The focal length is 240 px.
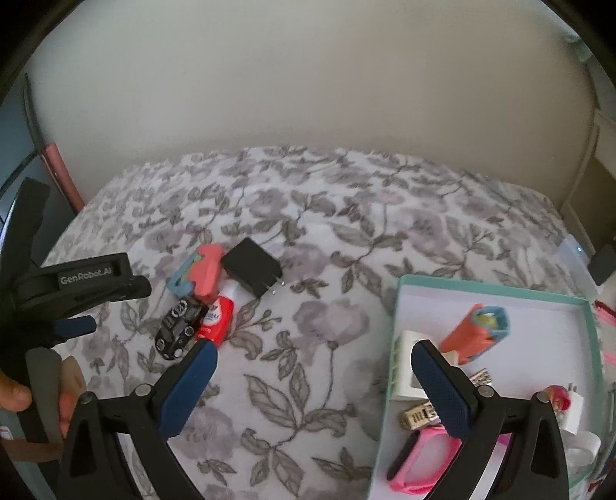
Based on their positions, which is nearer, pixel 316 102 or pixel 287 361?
pixel 287 361

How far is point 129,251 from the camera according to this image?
0.287 metres

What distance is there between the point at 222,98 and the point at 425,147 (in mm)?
435

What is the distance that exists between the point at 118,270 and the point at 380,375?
0.200 m

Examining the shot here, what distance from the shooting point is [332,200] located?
0.940 feet

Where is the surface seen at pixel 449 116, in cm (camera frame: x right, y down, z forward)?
(24.9, -28.0, 30.7)

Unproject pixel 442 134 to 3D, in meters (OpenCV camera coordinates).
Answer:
(0.244, -0.256, 0.338)

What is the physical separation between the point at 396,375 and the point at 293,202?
0.239 meters

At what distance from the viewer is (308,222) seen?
0.915 ft

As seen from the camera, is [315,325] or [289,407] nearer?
[289,407]

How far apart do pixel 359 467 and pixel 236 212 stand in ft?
1.038

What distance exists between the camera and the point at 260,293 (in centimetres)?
22.3

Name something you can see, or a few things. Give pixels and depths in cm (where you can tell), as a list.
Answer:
- pink pole (62, 173)
- teal-rimmed box (493, 287): 17.4 cm
- pink band (424, 458)
- white adapter (406, 365)

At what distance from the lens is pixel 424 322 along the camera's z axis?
0.624ft

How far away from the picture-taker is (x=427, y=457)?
0.121m

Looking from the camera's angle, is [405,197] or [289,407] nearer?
[289,407]

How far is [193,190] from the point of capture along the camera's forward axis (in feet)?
1.216

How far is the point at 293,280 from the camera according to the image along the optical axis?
0.234 metres
